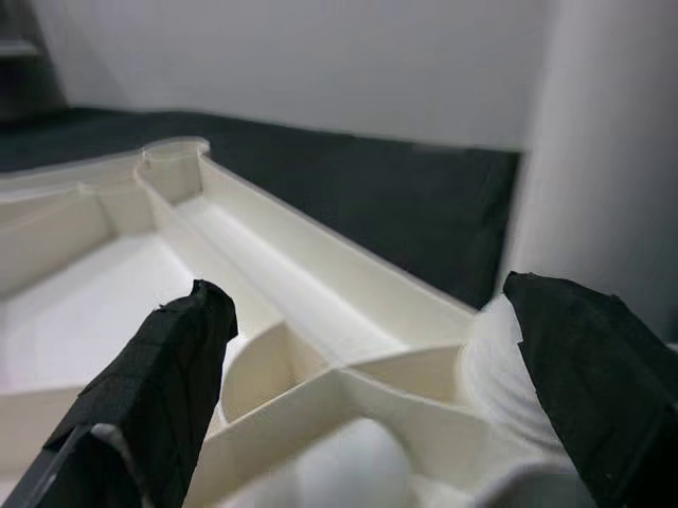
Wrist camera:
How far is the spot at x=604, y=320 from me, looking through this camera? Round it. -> Maybe 7 centimetres.
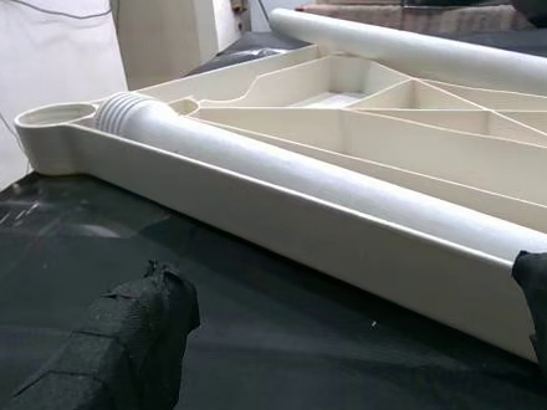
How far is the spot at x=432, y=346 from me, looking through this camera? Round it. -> Maybe 17 centimetres.
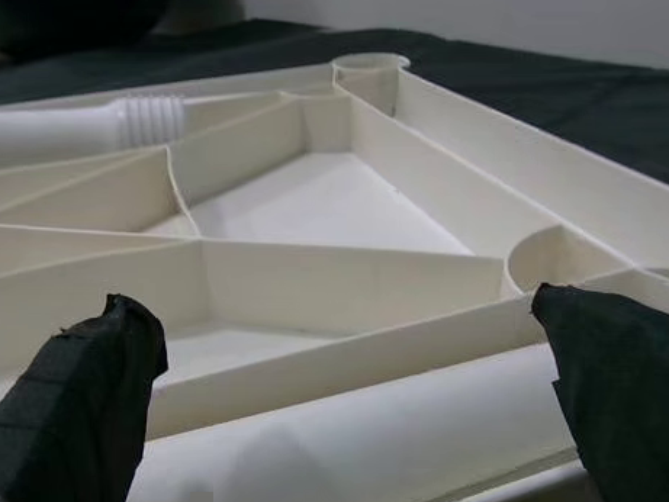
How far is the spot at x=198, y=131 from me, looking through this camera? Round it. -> Maybe 29 centimetres.
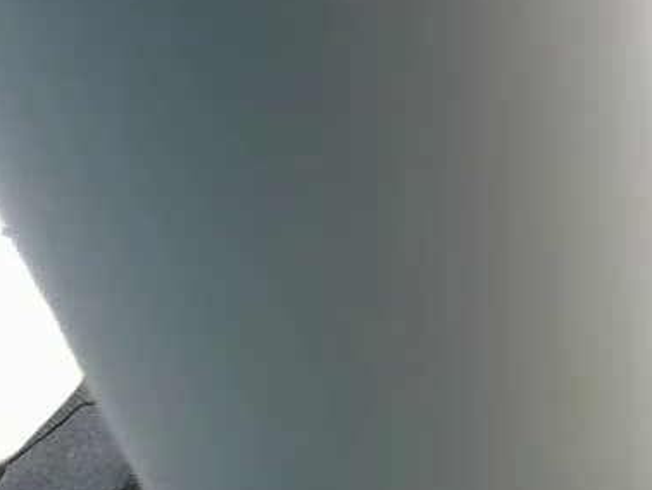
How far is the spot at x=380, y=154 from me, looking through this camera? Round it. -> Maybe 4 centimetres.
